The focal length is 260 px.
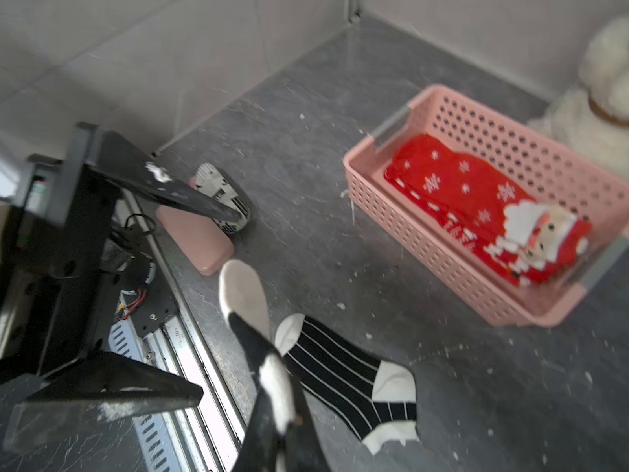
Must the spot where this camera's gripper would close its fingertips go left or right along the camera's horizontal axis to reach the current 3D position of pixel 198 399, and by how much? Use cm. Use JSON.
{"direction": "left", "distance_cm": 6.0}

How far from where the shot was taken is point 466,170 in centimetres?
40.1

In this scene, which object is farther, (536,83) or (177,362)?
(536,83)

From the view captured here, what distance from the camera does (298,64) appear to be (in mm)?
617

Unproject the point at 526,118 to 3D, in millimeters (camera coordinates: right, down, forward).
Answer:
(361, -190, 503)

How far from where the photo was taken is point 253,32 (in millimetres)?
616

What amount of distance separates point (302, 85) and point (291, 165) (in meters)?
0.208

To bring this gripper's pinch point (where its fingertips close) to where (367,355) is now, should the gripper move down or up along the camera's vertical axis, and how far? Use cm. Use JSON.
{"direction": "down", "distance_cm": 9.6}

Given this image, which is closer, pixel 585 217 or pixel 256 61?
pixel 585 217

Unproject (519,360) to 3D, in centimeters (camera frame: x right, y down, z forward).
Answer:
(24.5, 14.0, 35.1)

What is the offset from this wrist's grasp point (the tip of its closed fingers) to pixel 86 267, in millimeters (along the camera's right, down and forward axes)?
(-119, -34, 41)

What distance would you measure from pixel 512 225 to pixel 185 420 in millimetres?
480

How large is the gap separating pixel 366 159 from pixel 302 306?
0.234 metres

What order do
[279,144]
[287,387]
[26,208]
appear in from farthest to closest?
[279,144] → [26,208] → [287,387]

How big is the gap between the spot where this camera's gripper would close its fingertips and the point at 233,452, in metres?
0.318

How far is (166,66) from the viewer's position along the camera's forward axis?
21.03 inches

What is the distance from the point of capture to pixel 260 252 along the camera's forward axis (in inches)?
16.89

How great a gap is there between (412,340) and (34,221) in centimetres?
38.7

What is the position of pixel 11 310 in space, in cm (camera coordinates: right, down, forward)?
(-14.1, 3.2, 10.8)

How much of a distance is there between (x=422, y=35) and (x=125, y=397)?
0.789 m

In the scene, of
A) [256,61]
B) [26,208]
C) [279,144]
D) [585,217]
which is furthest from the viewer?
[256,61]

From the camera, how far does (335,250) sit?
16.66 inches

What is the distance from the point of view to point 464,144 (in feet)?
1.520

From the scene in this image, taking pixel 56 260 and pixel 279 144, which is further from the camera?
pixel 279 144

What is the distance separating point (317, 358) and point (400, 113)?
0.356 metres

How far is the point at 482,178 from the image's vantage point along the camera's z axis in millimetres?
389

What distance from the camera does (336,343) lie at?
0.364 meters
